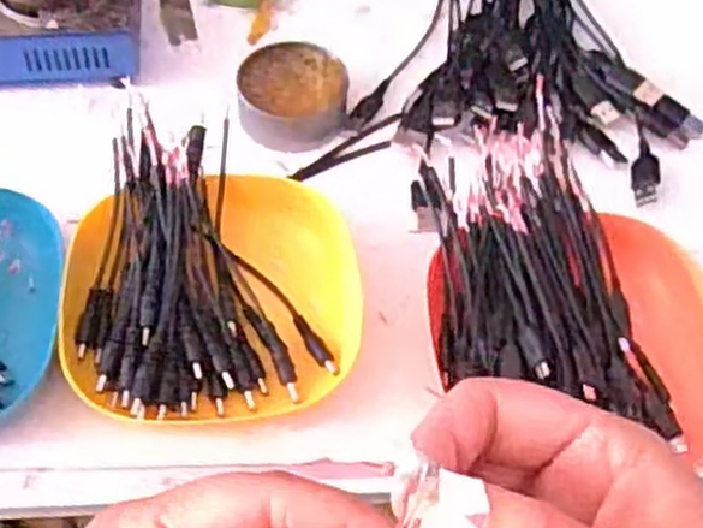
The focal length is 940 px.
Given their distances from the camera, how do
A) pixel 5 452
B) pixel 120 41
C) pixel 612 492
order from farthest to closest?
pixel 120 41 > pixel 5 452 > pixel 612 492

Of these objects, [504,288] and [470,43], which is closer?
[504,288]

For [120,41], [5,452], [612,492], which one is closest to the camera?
[612,492]

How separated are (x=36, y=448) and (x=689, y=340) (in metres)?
0.31

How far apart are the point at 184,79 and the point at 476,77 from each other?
0.17 m

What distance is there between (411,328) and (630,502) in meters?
0.23

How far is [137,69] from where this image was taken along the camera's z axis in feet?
1.84

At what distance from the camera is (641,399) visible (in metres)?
0.44

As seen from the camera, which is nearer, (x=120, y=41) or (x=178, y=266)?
(x=178, y=266)

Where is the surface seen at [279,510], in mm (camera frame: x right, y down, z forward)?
(-18, 61, 235)

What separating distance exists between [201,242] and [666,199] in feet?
0.84

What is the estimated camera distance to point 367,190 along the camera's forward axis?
20.52 inches

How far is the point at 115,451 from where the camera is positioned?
1.346 ft

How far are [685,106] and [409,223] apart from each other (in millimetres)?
187

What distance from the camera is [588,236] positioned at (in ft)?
1.56

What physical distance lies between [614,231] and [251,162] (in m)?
0.20

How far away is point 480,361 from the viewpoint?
0.42m

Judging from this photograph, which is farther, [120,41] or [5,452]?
[120,41]

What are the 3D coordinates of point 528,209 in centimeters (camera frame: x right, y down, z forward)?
(8.6, -2.6, 46.4)

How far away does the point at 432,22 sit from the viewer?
60.1 cm

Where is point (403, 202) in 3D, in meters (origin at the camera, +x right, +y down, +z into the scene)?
(0.028, -0.034, 0.515)

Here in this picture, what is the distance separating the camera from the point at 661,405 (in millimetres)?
441

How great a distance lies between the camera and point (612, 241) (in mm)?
488
